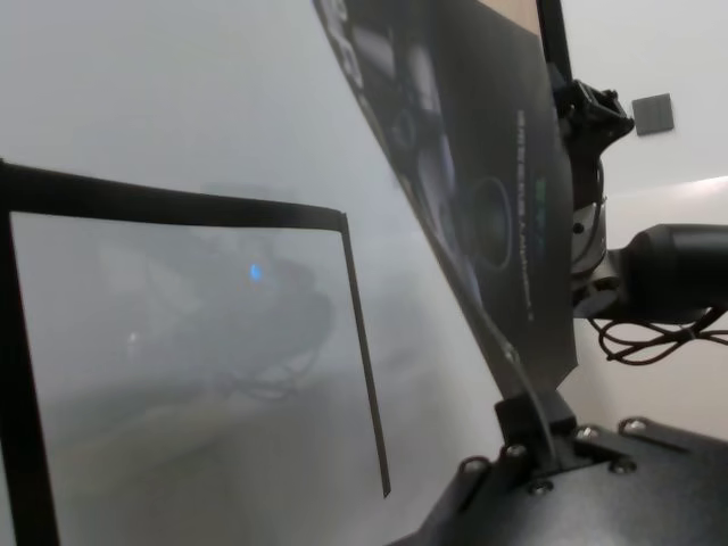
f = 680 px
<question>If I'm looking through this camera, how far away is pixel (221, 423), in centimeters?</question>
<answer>~36.5 centimeters</answer>
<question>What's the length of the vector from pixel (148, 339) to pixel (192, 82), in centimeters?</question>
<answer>~14.5 centimeters</answer>
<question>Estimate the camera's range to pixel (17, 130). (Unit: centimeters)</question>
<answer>~26.6 centimeters</answer>
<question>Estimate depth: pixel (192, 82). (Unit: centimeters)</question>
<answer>~37.3 centimeters</answer>
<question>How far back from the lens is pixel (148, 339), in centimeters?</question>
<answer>~32.0 centimeters</answer>
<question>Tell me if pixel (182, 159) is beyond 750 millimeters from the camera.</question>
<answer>no</answer>
